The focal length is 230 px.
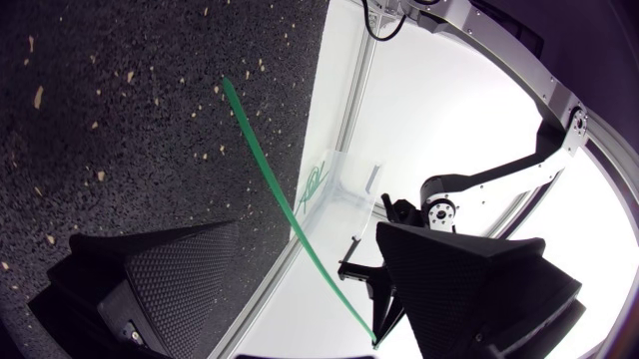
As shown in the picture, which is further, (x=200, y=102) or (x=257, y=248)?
(x=257, y=248)

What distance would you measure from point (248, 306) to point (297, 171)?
0.40 m

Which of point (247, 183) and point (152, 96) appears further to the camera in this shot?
point (247, 183)

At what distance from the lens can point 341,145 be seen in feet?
2.56

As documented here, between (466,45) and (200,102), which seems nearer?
(200,102)

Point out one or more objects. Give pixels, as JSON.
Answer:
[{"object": "transparent bin", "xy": [344, 189]}, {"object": "tie", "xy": [271, 174]}]

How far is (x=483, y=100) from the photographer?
0.52m

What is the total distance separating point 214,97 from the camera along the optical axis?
0.523 ft

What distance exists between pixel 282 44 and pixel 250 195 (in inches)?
7.42

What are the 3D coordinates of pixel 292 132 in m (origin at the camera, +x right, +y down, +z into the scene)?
(-0.027, -0.054, 0.338)

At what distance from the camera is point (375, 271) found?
0.831 ft

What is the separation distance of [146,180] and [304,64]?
0.774 feet

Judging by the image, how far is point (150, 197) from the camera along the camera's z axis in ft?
0.43

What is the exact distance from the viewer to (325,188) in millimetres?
716

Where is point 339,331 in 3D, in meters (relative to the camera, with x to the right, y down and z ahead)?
(0.087, 0.475, 0.531)

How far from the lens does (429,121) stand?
25.24 inches

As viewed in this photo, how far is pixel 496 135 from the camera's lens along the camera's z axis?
0.54 metres

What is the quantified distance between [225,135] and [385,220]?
0.83 metres
